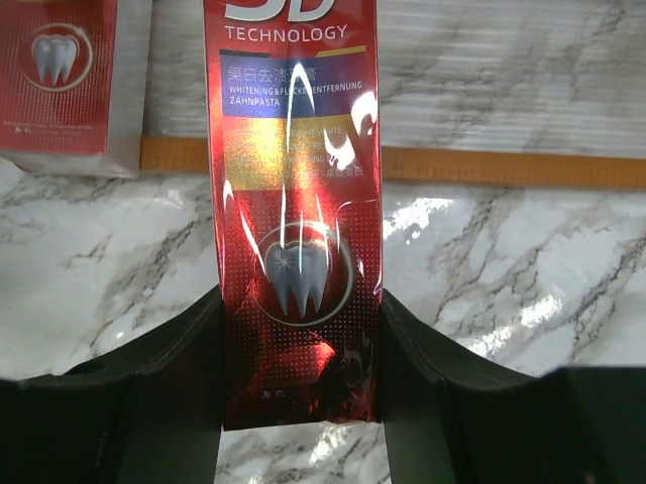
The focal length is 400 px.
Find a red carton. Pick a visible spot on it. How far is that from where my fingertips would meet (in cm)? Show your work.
Where the fingertips would meet: at (308, 296), depth ≈ 14.9 cm
Red carton: at (293, 65), depth ≈ 12.0 cm
Forward = object depth - fingertip depth = 12.0 - 14.9 = -2.9 cm
Right of the fingertips ≈ -0.4 cm
Down from the fingertips ≈ -7.4 cm
Straight-line distance = √(forward² + right² + down²) = √((-2.9)² + (-0.4)² + (-7.4)²) = 8.0 cm
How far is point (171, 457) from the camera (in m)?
0.07
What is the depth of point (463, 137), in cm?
26.8
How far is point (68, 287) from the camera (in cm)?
24.2
